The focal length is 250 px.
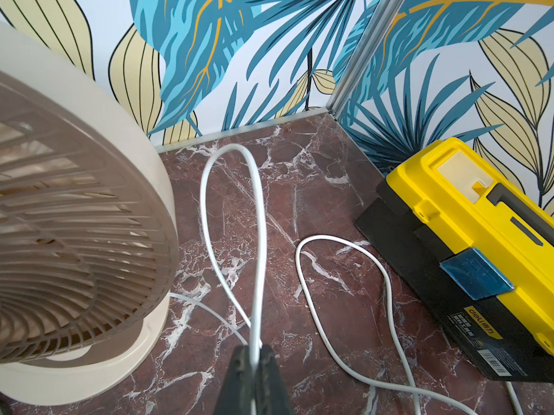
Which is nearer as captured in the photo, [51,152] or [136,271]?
[51,152]

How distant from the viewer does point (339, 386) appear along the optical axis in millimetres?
383

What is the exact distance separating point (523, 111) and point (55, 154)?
0.667 meters

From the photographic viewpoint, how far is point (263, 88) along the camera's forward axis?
1.908ft

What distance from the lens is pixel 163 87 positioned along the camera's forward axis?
1.419 feet

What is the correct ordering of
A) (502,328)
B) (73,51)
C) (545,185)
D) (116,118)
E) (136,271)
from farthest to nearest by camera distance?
1. (545,185)
2. (502,328)
3. (73,51)
4. (136,271)
5. (116,118)

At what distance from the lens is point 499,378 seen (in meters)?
0.444

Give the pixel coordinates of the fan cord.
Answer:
(258, 236)

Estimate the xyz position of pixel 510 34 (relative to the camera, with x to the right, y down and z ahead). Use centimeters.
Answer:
(39.1, -27.4, 47.7)

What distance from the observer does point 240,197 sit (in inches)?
19.50

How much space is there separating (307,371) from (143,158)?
1.207 ft

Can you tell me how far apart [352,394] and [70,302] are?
0.390 metres

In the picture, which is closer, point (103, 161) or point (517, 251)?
point (103, 161)

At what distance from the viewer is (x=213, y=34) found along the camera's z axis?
1.382 feet

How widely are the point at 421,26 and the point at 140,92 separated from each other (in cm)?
57.9

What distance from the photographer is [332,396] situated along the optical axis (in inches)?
14.65

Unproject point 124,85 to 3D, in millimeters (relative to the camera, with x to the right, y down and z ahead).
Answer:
(-247, -184, 390)

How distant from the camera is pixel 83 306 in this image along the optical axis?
0.161 metres
